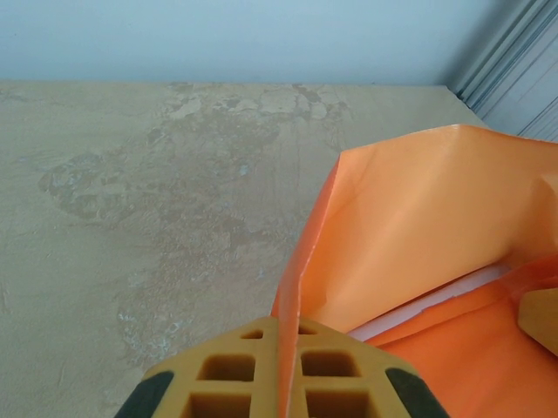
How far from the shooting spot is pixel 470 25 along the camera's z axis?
0.64 metres

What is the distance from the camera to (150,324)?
0.763 ft

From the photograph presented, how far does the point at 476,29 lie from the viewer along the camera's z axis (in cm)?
64.8

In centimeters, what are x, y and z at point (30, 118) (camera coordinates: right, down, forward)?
(-23.1, -8.3, 31.6)

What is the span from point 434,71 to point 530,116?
0.20m

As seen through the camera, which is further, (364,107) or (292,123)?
(364,107)

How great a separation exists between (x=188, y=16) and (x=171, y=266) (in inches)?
12.44

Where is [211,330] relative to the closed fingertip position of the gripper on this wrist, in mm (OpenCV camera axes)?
(-47, 54, 148)

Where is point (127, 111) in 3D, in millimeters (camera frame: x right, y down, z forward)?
(-157, -101, 358)

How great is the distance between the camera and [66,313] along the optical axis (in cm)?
22.2

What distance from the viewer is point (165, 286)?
0.25m

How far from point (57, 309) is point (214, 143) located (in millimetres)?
213

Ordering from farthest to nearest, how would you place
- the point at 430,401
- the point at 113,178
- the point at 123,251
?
the point at 113,178
the point at 123,251
the point at 430,401

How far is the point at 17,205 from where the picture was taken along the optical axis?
0.850 ft

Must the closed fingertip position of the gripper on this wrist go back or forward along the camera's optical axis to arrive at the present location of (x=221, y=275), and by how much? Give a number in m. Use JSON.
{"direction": "forward", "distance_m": 0.177}

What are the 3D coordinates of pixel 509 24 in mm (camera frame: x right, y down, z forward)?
(420, -327, 604)

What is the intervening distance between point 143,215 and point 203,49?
0.27 meters

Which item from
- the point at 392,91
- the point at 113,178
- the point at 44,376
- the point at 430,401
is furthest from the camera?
the point at 392,91

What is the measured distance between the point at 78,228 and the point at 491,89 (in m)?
0.74

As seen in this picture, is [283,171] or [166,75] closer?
[283,171]

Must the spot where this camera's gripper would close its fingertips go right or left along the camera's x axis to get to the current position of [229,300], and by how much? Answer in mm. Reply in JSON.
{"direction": "left", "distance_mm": 36}

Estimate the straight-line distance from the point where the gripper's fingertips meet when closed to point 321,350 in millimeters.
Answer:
24

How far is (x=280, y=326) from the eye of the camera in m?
0.08

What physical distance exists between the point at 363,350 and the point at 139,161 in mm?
299

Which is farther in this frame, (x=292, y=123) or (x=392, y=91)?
(x=392, y=91)

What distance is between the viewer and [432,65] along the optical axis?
681 millimetres

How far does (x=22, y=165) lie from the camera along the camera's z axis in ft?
0.93
